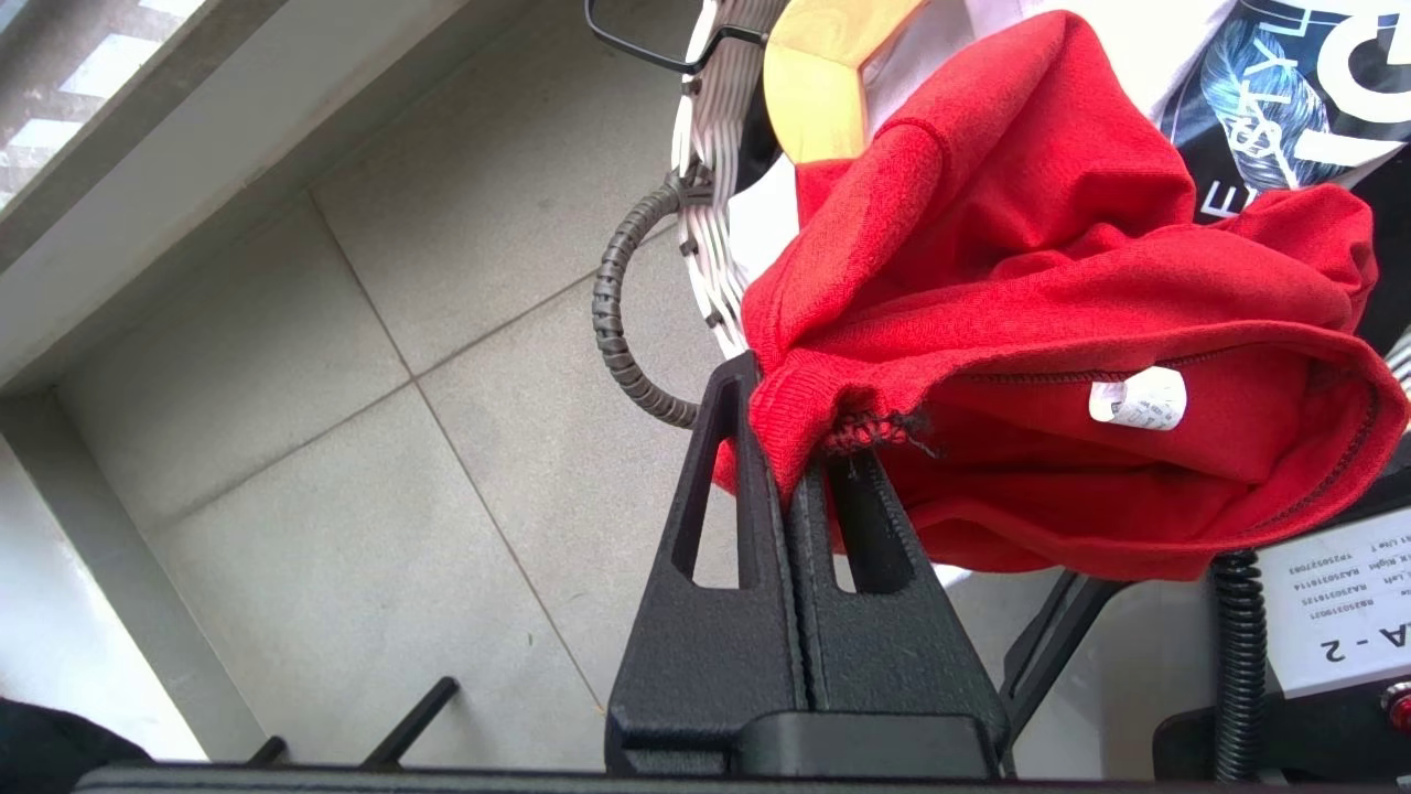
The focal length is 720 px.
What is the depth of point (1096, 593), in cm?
42.8
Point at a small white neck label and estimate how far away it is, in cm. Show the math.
Location: (1135, 399)
Edge pixels: (1134, 427), (1141, 372)
Size in the image = √((1141 - 1134)² + (427 - 372)²) = 55 px
Actual size ≈ 1.3 cm
Distance from the camera = focal length · actual size / size in the image = 720 · 1.3 / 55 = 17.0 cm
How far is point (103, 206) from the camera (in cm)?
61.1
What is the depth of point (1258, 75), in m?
0.266
